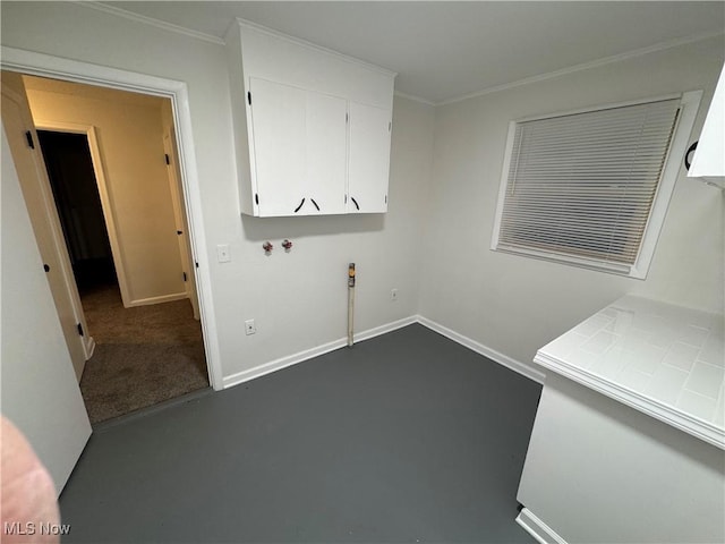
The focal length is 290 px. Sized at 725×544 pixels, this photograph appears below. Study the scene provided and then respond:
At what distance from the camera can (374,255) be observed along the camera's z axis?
2809 millimetres

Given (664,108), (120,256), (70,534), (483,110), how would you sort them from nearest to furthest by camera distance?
(70,534), (664,108), (483,110), (120,256)

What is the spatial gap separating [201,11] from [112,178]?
2636 mm

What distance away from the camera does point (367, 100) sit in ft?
6.77

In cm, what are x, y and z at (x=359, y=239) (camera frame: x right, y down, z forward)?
(-3, -30, 265)

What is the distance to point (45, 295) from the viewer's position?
59.4 inches

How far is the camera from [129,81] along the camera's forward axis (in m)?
1.49

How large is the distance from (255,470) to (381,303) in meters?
1.82

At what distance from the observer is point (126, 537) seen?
1.25 metres

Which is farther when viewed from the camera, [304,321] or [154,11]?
[304,321]

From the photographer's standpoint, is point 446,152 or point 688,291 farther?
point 446,152

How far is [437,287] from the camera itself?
310 centimetres

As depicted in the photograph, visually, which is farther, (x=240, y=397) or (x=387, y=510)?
(x=240, y=397)

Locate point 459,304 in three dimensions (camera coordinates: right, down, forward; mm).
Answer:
(977, 326, 2898)

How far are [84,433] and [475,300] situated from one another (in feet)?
9.75

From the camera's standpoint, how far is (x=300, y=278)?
2.38 meters

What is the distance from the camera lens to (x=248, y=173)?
69.4 inches

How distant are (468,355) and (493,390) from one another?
0.49m

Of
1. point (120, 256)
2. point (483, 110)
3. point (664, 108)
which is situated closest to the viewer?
point (664, 108)

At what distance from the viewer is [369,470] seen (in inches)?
62.7

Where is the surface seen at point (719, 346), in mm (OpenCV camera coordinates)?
(1552, 322, 1247)

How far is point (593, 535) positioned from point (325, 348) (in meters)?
2.04

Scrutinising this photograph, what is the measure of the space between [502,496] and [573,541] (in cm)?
33
